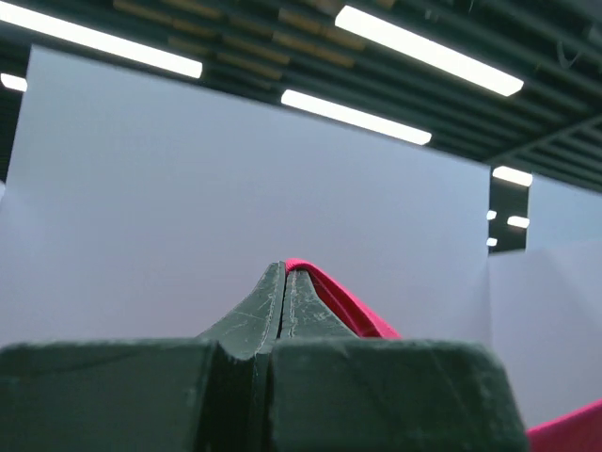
From the camera's point of view, is pixel x=143, y=213 or pixel x=19, y=51 farther away? Tell me briefly. Pixel x=19, y=51.
Which is nearer to us in this shot, pixel x=588, y=72 or pixel x=27, y=25? Tell me briefly. Going with pixel x=27, y=25.
what's the gap in depth from pixel x=200, y=183 to pixel x=355, y=102
Tell me briefly. Roughly 1.55 m.
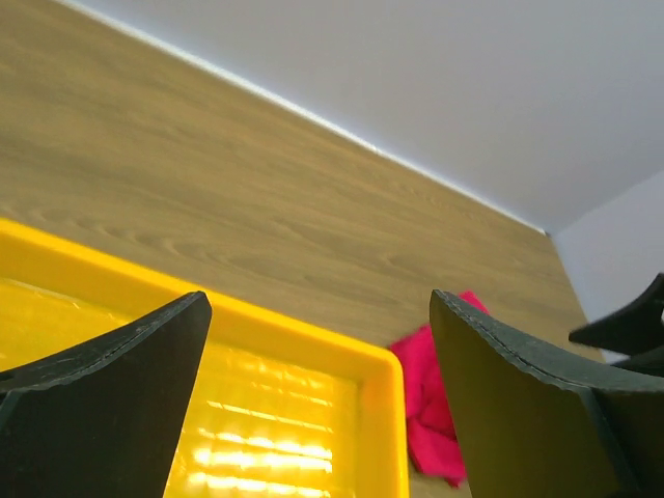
From the camera's point of view, is pixel x=270, y=287 or pixel x=461, y=410 farther away? Tell me briefly. Pixel x=270, y=287.
Which is nearer to us in this shot, pixel x=532, y=253 or pixel x=591, y=385? Tell me briefly. Going with pixel x=591, y=385.
what's the gap in depth from pixel x=350, y=461 to pixel x=538, y=217
Tell me briefly. Roughly 0.57 m.
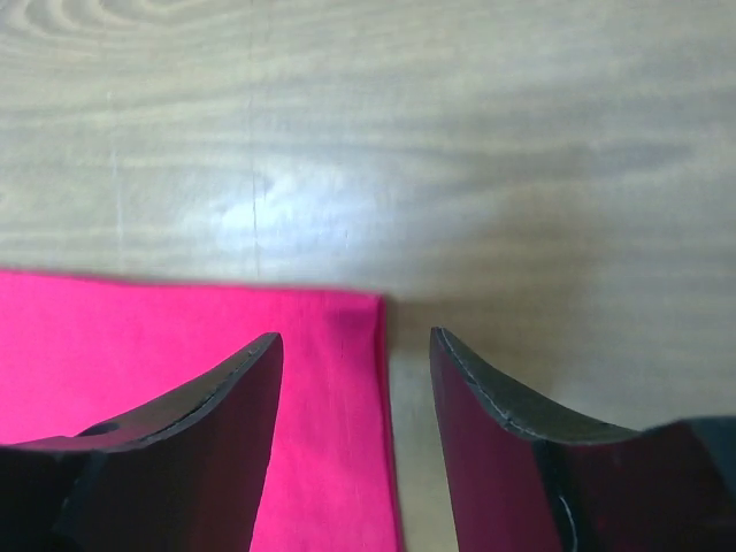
From the camera's point of view, is pixel x=357, y=48 or pixel x=44, y=228 farther away? Tell me briefly. Pixel x=44, y=228.
Which is nearer to us in this shot, pixel x=447, y=239 or pixel x=4, y=376? Tell me briefly. Going with pixel x=447, y=239.
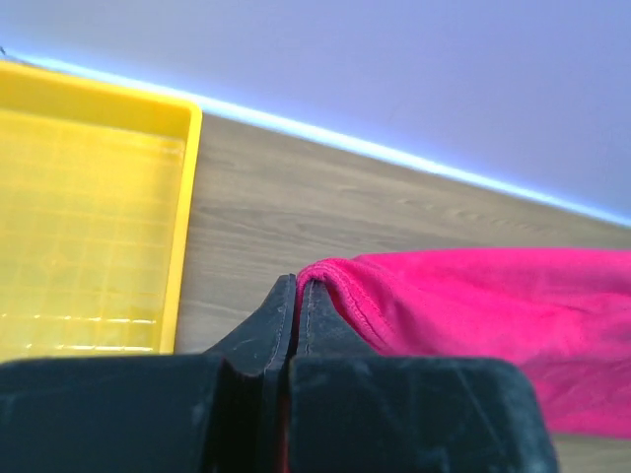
From the camera's point of view, is pixel x=282, y=19 or pixel x=262, y=150 farther away? Tell me briefly. Pixel x=262, y=150.
Which is nearer to us in this shot, pixel x=603, y=159 or pixel x=533, y=74? Tell me briefly. Going with pixel x=533, y=74.
